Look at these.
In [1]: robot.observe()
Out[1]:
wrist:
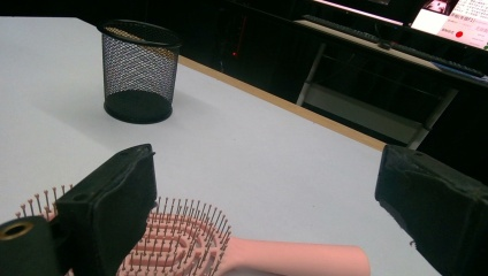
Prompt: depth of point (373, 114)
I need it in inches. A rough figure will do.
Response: Approximately 64 inches.

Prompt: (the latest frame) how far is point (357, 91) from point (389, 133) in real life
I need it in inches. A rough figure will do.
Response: I get 13 inches.

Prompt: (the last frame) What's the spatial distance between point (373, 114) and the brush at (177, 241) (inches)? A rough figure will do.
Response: Around 68 inches.

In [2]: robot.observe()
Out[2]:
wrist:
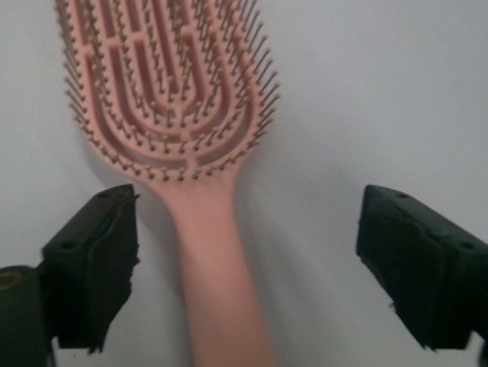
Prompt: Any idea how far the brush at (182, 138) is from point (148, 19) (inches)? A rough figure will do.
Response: About 2 inches, straight-line.

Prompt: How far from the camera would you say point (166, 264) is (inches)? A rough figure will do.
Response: About 5 inches from the camera.

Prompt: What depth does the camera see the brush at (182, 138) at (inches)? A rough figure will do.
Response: Approximately 5 inches.

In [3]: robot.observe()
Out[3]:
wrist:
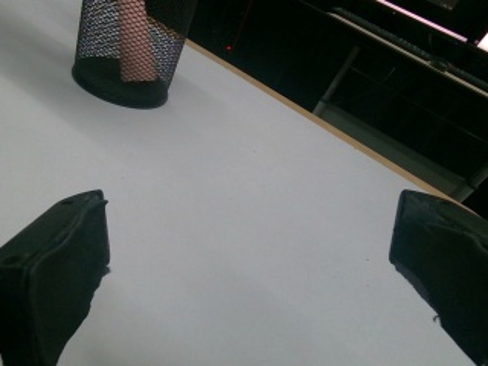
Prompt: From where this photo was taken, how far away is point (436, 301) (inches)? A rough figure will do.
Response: It's roughly 3 inches from the lens.

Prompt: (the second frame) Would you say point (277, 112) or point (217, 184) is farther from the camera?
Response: My answer is point (277, 112).

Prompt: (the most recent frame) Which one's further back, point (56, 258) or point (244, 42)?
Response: point (244, 42)

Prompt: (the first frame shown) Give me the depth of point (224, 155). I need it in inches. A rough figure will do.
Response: 11 inches or so.

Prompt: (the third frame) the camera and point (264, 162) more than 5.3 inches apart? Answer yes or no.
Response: yes

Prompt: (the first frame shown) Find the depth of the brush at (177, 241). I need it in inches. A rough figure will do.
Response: I'd say 7 inches.

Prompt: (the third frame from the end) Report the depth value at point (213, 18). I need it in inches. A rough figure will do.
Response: 62 inches from the camera.

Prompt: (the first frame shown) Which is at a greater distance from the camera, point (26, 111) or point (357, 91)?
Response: Point (357, 91) is more distant.

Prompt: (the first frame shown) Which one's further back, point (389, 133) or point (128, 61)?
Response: Point (389, 133) is the more distant one.

